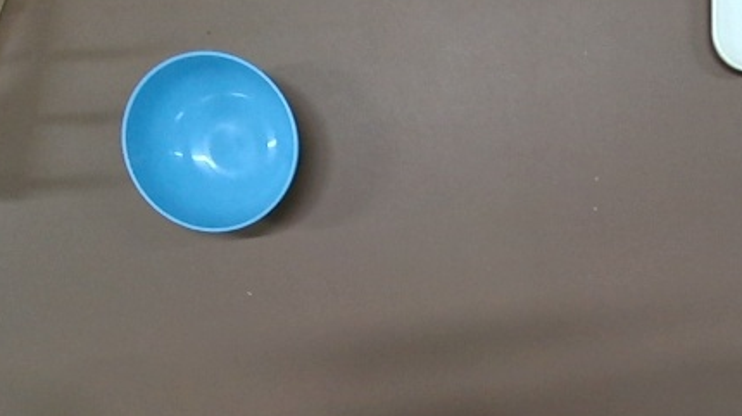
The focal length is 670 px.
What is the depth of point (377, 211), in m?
0.563
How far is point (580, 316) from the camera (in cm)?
57.4
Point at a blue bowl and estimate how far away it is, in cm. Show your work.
Position in the image: (211, 138)
Opposite edges: (210, 52), (210, 232)
Apparent span = 232 - 52 = 180 px
Physical span ≈ 13.7 cm
Depth = focal length × physical span / apparent span = 670 × 13.7 / 180 = 51.0 cm
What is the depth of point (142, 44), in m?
0.545
